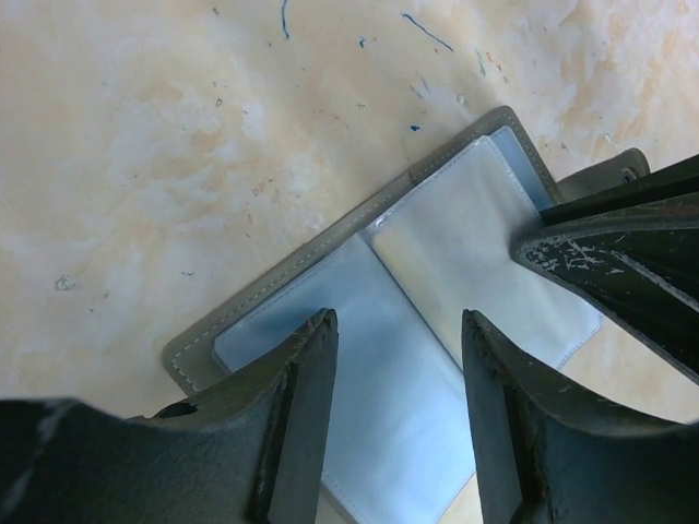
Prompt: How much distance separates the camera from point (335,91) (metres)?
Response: The camera is 0.165m from point (335,91).

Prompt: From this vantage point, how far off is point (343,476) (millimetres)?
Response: Estimated at 157mm.

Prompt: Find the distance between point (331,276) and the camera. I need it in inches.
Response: It's about 6.4in away.

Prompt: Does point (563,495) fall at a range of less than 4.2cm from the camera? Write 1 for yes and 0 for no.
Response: 0

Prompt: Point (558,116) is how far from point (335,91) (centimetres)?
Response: About 10.6cm apart.

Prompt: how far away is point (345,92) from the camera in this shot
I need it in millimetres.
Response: Approximately 166mm.

